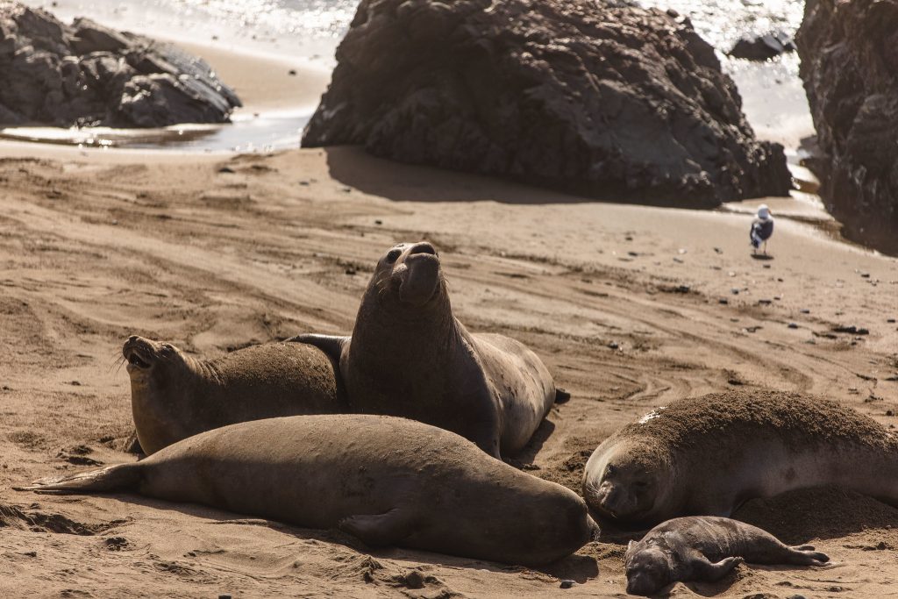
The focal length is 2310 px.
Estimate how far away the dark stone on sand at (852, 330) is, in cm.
1921.9
